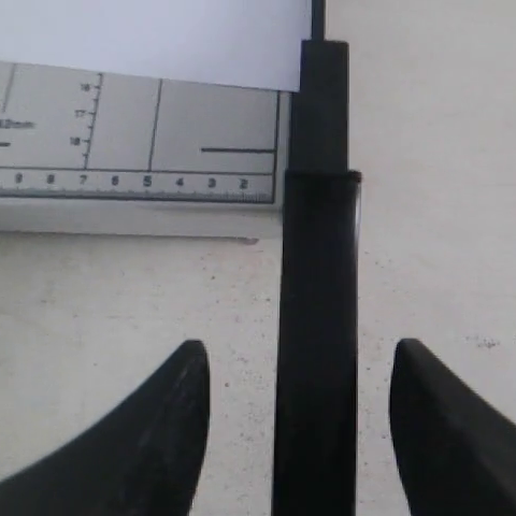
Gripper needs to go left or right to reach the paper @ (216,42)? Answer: left
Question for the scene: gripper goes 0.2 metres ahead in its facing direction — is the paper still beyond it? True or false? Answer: False.
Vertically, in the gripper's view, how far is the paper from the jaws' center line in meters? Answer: 0.070 up
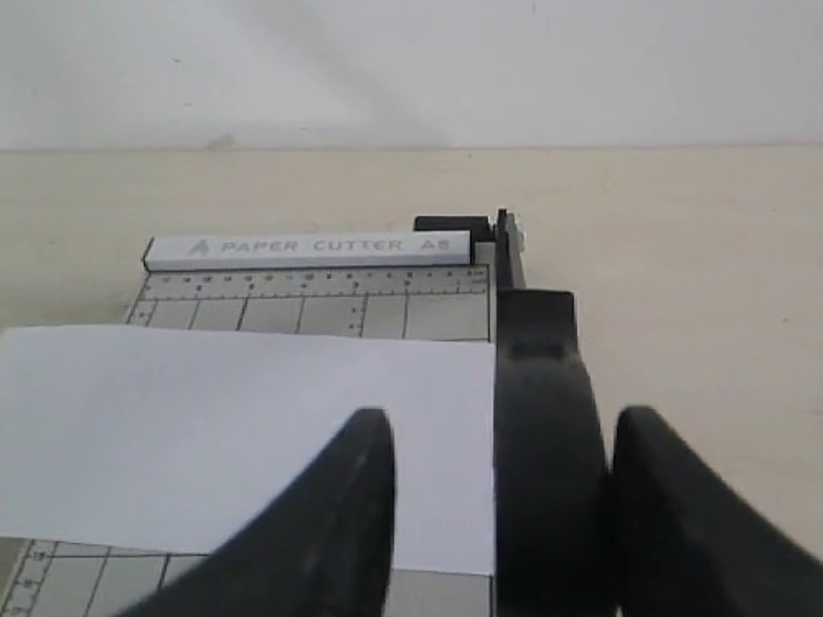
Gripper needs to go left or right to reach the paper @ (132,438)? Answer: left
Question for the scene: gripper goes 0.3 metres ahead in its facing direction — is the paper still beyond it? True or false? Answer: False.
